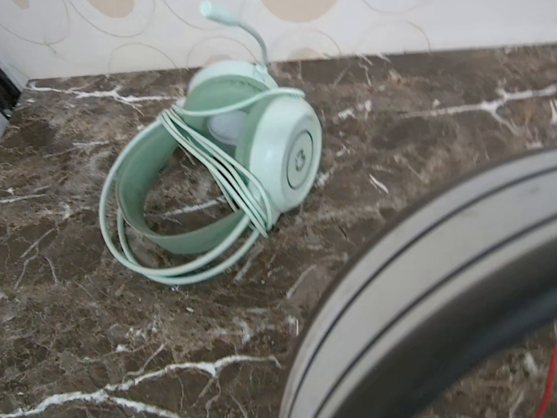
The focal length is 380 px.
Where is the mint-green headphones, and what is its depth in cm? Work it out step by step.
Location: (255, 114)
Opposite edges: (154, 279), (268, 73)
Size in pixels = sqrt((268 - 154)^2 + (279 - 73)^2) = 235 px
Physical size ≈ 20.8 cm
Depth = focal length * physical size / size in pixels = 380 * 20.8 / 235 = 33.6 cm
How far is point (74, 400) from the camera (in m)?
0.329
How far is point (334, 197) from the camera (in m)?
0.392
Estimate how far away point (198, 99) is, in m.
0.350
